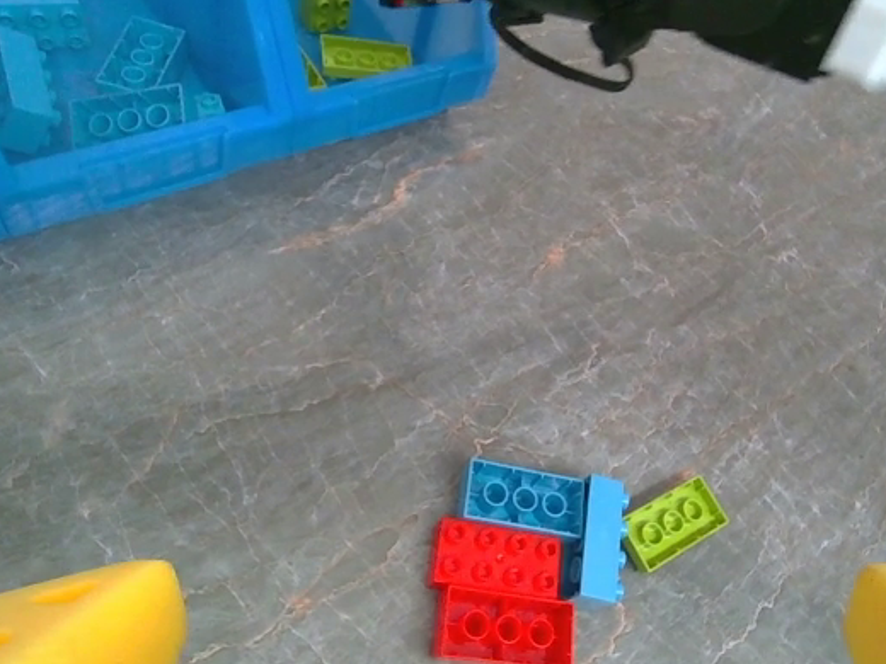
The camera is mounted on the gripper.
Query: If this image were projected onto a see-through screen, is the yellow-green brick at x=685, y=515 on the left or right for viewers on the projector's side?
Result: Right.
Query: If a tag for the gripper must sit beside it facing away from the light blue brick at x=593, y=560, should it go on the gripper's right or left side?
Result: Left.
